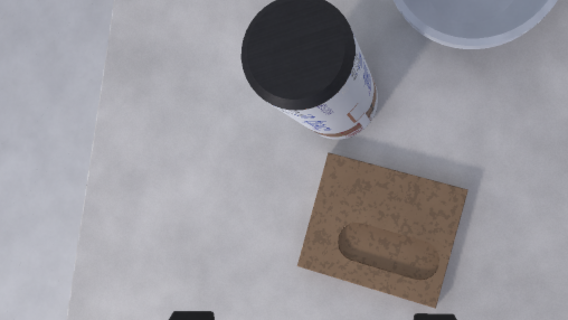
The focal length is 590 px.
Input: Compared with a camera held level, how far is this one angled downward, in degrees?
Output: 76°
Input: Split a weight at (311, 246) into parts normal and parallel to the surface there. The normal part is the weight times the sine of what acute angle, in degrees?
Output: 90°
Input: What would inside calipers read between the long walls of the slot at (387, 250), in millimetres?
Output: 25 millimetres
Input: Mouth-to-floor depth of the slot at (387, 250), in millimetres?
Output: 4 millimetres
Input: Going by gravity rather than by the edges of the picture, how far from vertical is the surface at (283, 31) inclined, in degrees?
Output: 90°
